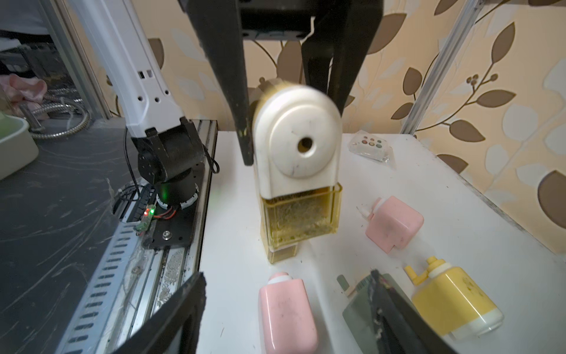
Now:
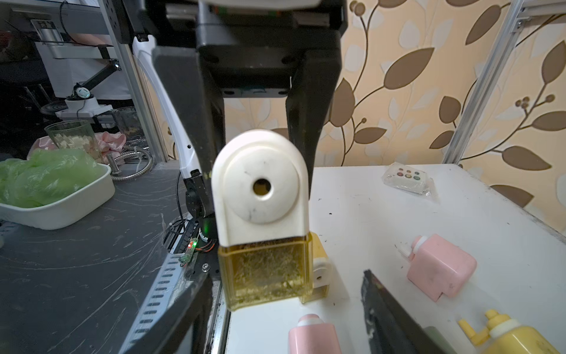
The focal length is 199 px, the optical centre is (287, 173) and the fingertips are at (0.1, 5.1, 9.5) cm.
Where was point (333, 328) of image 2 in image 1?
[302, 282]
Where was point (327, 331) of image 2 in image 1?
[297, 286]
